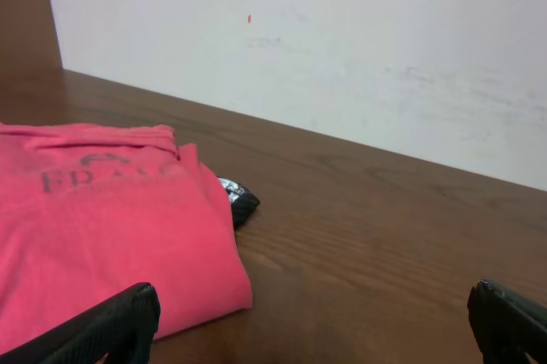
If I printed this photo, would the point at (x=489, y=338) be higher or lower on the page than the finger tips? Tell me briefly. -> In the photo, the point at (x=489, y=338) appears lower than the finger tips.
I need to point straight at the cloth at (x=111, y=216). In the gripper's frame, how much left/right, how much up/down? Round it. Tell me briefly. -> Go 15 cm left and 6 cm down.
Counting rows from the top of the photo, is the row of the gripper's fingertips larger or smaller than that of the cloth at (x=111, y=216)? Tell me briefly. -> The row number is larger for the gripper's fingertips.
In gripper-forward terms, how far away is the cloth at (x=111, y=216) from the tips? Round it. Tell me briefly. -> About 14 cm along the axis.
